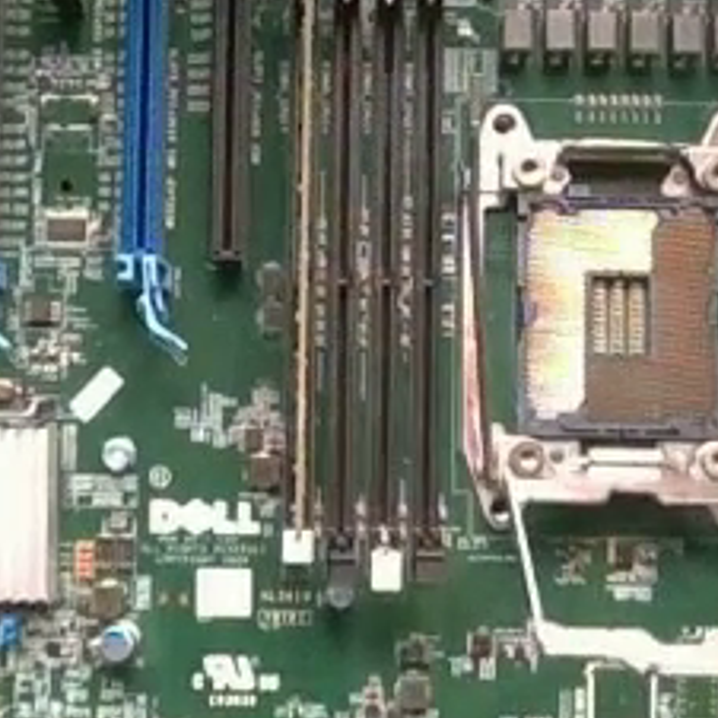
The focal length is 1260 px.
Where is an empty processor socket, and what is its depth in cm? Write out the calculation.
Pixel: (621, 322)
Edge pixels: (624, 208), (624, 436)
Size in the image = 436 − 208 = 228 px
Actual size ≈ 5.6 cm
Depth = focal length × actual size ÷ size in the image = 1260 × 5.6 ÷ 228 = 30.9 cm
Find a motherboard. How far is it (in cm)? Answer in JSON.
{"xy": [252, 621], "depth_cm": 30.2}
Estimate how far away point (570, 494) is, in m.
0.290
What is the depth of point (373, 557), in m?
0.286
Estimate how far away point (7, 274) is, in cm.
30.5
